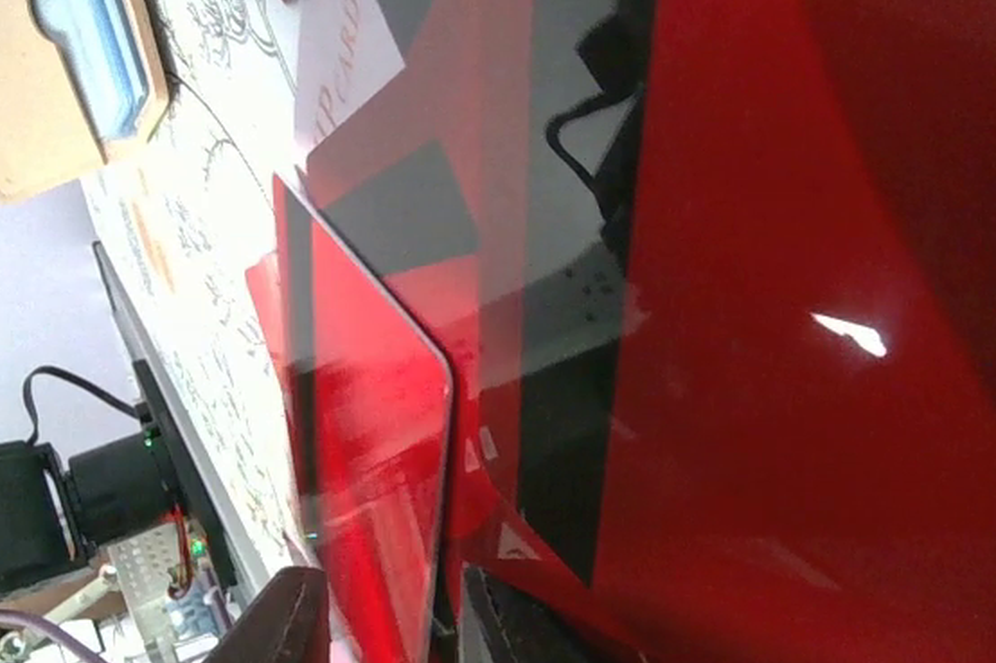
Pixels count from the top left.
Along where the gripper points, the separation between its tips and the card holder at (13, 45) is 20.2 cm.
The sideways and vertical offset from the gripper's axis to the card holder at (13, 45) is 13.6 cm left and 4.7 cm up.
